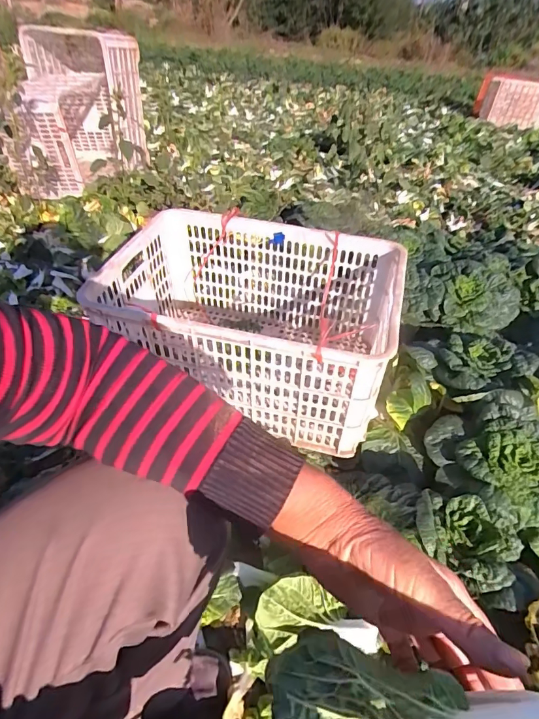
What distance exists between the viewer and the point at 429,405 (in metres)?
0.959

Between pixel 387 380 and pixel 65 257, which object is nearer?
pixel 387 380

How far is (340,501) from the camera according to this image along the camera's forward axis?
0.284 meters

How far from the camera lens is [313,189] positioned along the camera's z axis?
2.096 m

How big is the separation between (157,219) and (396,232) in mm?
871

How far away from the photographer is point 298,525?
0.936 ft

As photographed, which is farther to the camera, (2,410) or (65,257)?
(65,257)

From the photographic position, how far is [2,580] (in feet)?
0.966

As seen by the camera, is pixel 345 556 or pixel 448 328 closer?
pixel 345 556

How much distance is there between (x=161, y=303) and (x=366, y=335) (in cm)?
54.9

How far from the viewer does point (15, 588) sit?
292 millimetres

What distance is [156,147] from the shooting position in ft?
6.871

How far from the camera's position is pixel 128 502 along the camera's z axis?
30.0cm

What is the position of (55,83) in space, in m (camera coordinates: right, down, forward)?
(-0.763, -0.985, 1.481)

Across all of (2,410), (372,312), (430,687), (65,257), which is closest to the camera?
(430,687)

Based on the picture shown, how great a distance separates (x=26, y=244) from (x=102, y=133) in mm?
594

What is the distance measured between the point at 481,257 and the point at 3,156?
1741 millimetres

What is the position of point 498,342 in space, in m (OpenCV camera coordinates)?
(0.553, -0.041, 1.001)

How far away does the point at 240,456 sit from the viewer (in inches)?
11.43

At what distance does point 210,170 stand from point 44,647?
2.026 m

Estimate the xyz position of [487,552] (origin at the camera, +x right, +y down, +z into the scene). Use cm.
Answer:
(33.9, 30.0, 64.4)

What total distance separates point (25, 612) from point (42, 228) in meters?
1.559

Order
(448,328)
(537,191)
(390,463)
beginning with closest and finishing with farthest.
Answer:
1. (390,463)
2. (448,328)
3. (537,191)
